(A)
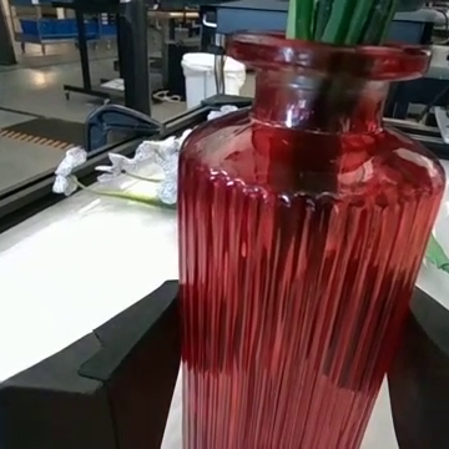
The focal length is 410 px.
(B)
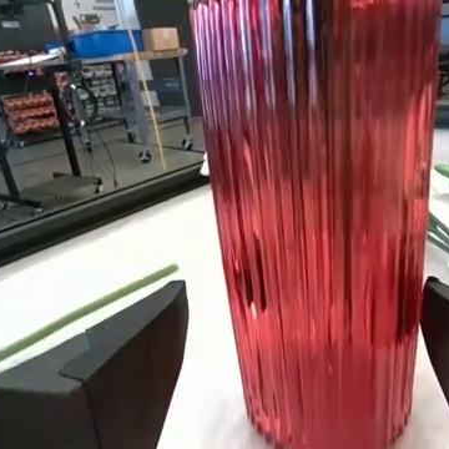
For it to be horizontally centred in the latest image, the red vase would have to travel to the left.
